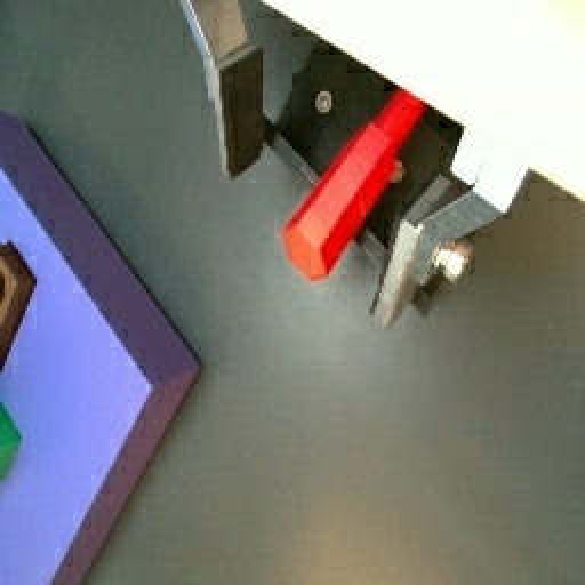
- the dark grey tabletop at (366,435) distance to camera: 215 mm
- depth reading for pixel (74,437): 224 mm
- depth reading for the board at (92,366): 216 mm
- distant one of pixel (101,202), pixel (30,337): pixel (101,202)
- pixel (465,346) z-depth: 194 mm
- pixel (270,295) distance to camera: 232 mm
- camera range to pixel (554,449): 182 mm
